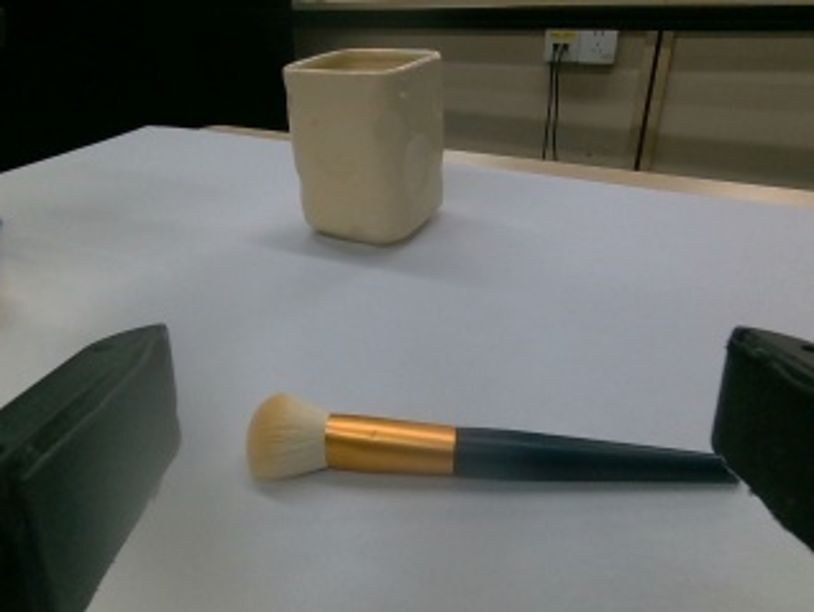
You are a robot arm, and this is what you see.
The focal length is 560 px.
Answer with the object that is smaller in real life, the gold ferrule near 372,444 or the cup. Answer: The gold ferrule
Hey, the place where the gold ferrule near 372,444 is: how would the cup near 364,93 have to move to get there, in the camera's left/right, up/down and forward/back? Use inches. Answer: Right by 0.3in / down by 6.6in / back by 4.4in
